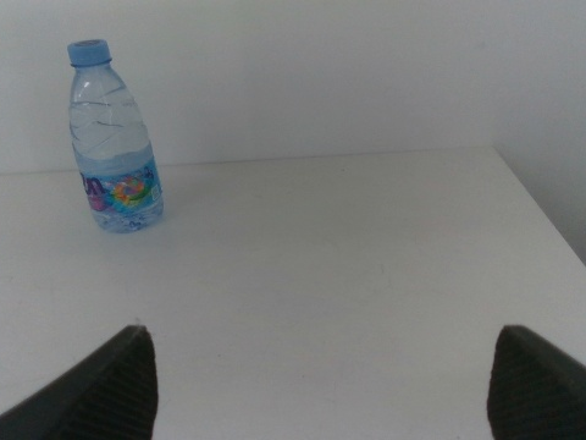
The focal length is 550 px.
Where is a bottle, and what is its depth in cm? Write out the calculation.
Pixel: (111, 142)
Edges: (83, 41), (134, 230)
Span in the image = sqrt((134 - 83)^2 + (230 - 41)^2) = 196 px
Actual span: about 16.9 cm
Depth = focal length * actual span / span in the image = 550 * 16.9 / 196 = 47.4 cm
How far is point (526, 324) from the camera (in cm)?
37.4
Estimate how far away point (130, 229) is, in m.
0.515
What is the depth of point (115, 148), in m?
0.478
